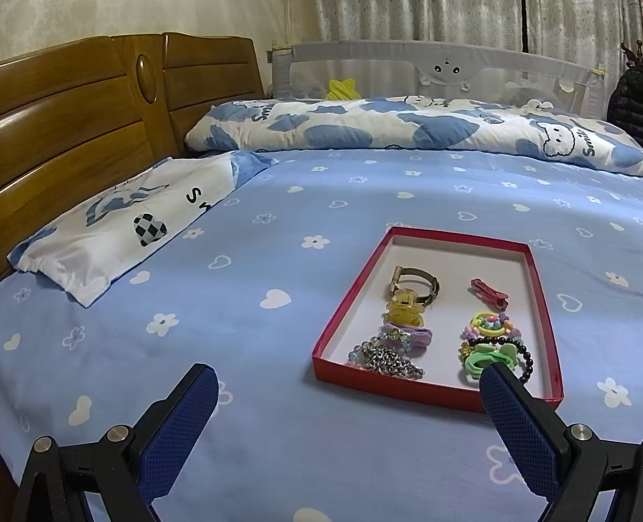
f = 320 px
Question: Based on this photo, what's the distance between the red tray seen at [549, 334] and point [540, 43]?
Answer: 95 inches

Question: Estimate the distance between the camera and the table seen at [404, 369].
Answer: table not visible

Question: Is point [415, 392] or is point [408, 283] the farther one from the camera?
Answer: point [408, 283]

